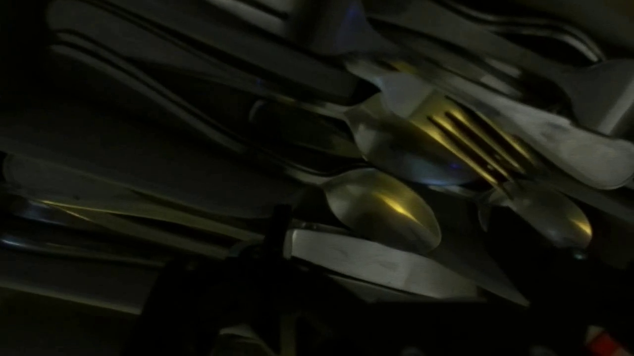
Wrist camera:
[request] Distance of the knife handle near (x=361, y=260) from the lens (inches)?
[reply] About 7.6in
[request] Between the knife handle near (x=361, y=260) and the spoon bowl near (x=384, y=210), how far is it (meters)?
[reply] About 0.032m
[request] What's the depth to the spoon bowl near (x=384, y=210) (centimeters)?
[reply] About 18.1cm
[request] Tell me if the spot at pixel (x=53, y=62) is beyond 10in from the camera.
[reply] No
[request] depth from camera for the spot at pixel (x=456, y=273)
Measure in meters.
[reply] About 0.208m
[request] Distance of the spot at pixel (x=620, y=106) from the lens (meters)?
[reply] About 0.138m
